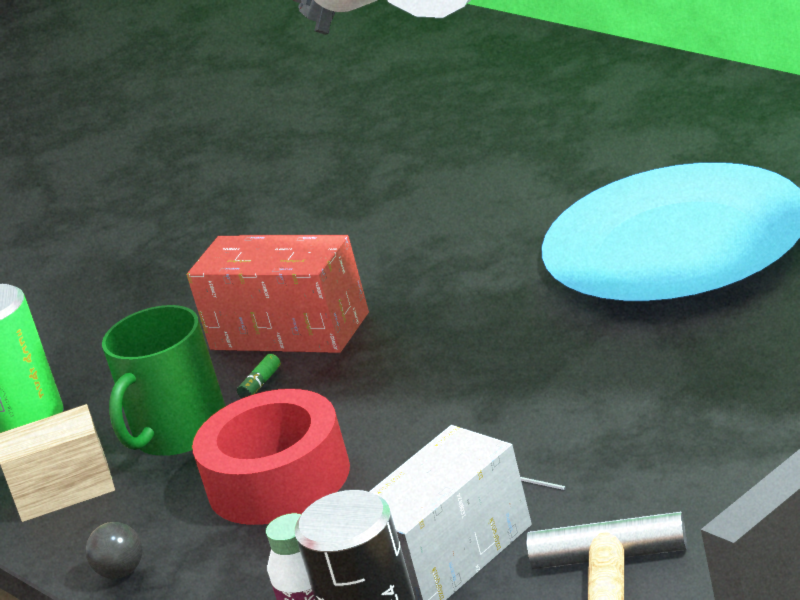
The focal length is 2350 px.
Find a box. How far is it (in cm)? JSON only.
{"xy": [278, 293], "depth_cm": 198.8}
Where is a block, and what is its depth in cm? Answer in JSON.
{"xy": [54, 463], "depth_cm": 186.8}
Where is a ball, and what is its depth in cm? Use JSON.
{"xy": [114, 550], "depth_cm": 175.8}
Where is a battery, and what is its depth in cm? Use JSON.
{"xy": [258, 376], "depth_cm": 197.2}
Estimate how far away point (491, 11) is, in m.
2.554
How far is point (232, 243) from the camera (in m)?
2.044
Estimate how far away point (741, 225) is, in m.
2.023
